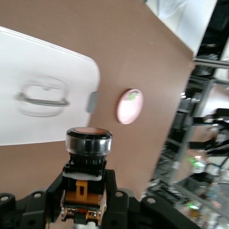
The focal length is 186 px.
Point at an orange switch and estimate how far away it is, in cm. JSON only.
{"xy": [87, 162], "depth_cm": 13.1}
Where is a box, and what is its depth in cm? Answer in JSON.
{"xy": [1, 114], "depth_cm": 37.5}
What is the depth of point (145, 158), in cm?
128.8
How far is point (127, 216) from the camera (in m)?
0.09
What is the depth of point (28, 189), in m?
0.68
